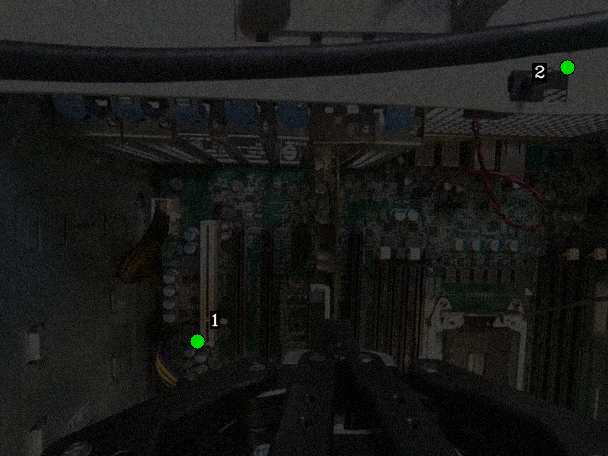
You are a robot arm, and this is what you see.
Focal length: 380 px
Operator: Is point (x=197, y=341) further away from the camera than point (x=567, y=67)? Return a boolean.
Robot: true
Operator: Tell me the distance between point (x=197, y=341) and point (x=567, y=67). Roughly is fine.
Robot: 25 cm
